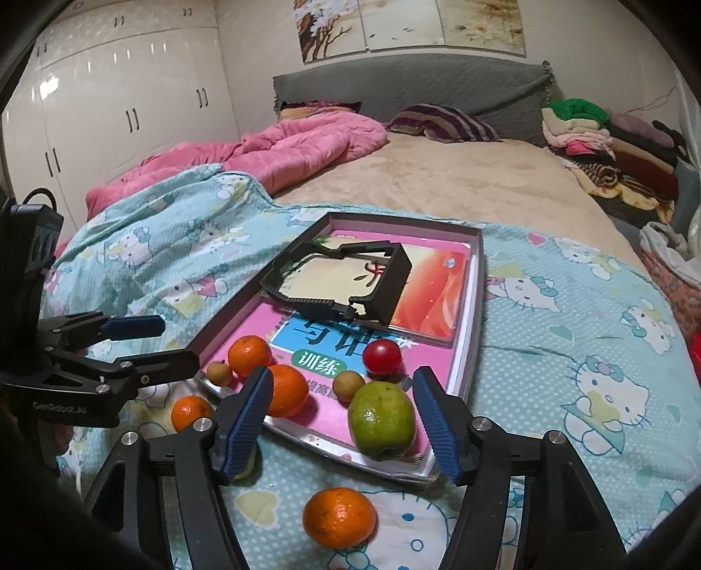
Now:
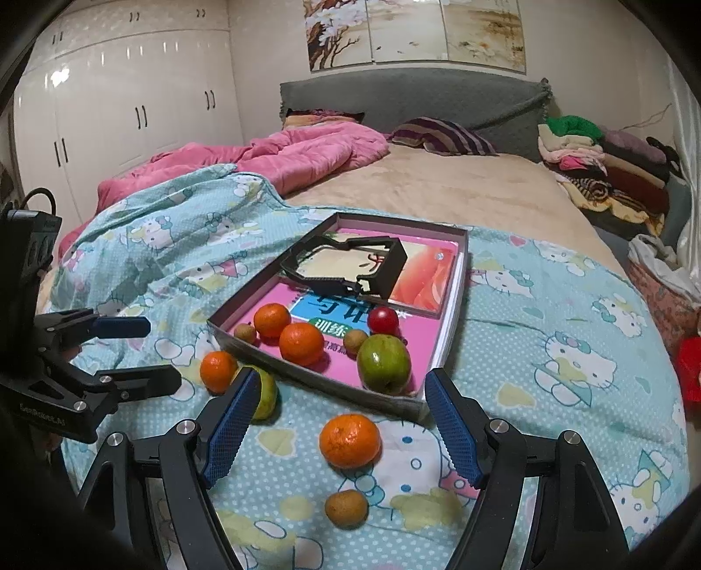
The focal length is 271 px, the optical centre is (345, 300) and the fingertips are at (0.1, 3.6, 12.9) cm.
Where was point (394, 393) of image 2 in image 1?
[393, 458]
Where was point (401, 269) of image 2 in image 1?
[404, 282]
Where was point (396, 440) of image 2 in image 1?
[395, 516]
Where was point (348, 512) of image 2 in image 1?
out of view
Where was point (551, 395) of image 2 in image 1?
[581, 445]
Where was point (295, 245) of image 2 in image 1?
[279, 256]
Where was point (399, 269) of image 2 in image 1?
[402, 283]
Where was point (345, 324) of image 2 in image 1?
[336, 359]
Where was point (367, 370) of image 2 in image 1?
[359, 436]
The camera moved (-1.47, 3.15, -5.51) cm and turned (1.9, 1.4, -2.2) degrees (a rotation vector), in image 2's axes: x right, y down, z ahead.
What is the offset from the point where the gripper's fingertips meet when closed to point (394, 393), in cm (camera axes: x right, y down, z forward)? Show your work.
Same point in image 1: (393, 458)
Lens distortion: too large to triangulate
Estimated depth ~ 19.5 cm
Right of the camera ~ 3.7 cm
Down from the camera ~ 7.0 cm
From the fingertips = (right, down, depth) - fingertips = (3.7, 7.0, 19.5) - (0.1, 3.6, 12.9) = (3.6, 3.4, 6.6) cm
Is that point where the fingertips would close? no
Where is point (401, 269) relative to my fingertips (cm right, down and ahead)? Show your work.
Same point in image 1: (404, 282)
Lens distortion: small
With the camera's turn undone = (404, 282) rotated by (-1.9, -1.4, 2.2) degrees = (397, 293)
Parallax in y = 293 - 269 = 24 px
Pixels from centre = 293 - 300 = -7 px
Depth = (focal length * move down - pixels from centre * move ahead) / parallax = (271 * 3.15 - (-7) * (-5.51)) / 24 = (853.65 - 38.57) / 24 = 815.08 / 24 = 34.0 cm
Right of the camera = (x - centre x) * depth / focal length = (401 - 345) * 34.0 / 271 = 7.0 cm
Down from the camera = (y - centre y) * depth / focal length = (269 - 300) * 34.0 / 271 = -3.9 cm
From the fingertips = (right, down, depth) - fingertips = (7.0, -3.9, 34.0) - (0.1, 3.6, 12.9) = (6.9, -7.5, 21.1) cm
Is that point where the fingertips would close? no
